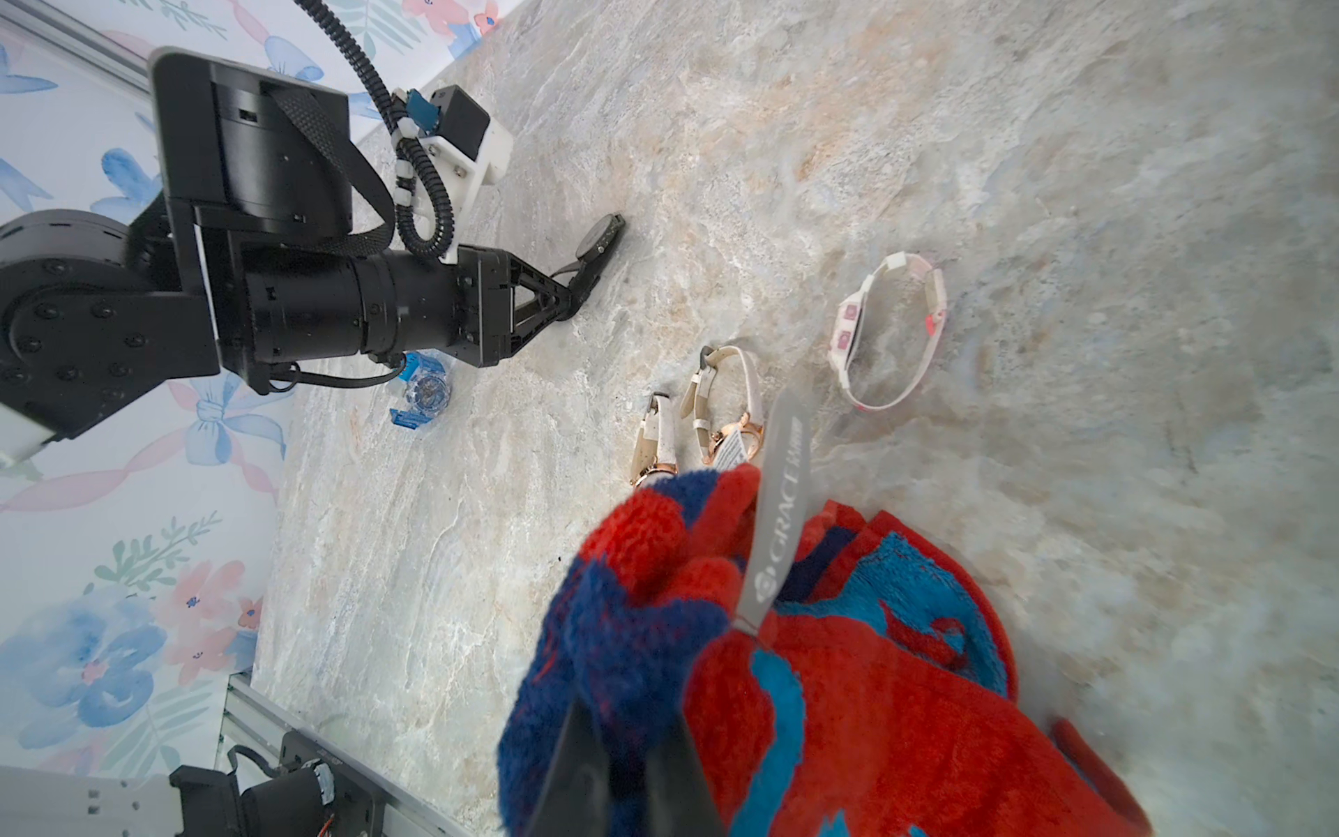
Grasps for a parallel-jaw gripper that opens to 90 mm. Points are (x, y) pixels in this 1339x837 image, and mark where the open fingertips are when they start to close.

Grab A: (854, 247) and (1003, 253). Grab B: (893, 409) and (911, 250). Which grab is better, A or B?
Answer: B

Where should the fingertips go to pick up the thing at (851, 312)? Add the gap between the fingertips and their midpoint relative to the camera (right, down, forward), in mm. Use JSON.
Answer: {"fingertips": [[828, 322], [969, 342]], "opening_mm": 64, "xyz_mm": [124, -40, 231]}

